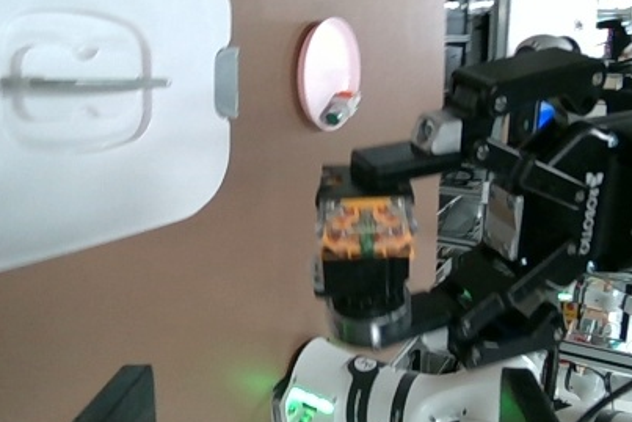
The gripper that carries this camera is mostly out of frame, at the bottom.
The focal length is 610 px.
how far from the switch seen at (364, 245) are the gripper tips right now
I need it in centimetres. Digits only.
5
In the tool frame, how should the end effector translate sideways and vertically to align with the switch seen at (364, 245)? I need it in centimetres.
right 1; up 4
